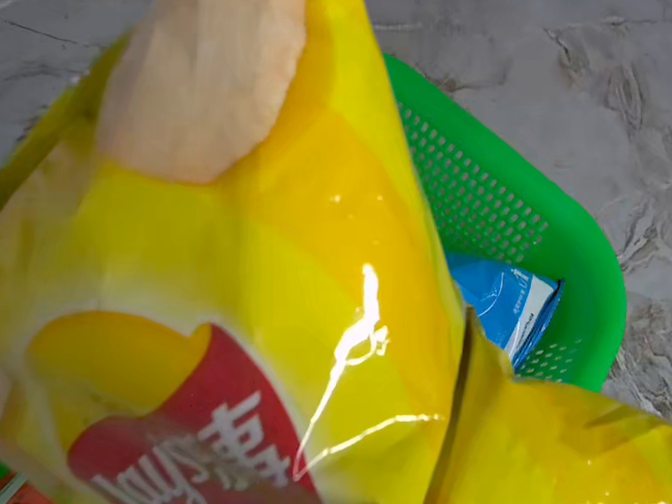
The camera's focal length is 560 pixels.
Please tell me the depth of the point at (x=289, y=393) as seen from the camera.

About 83 millimetres.

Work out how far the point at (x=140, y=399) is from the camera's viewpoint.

About 88 millimetres.

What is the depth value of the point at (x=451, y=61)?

About 499 millimetres.

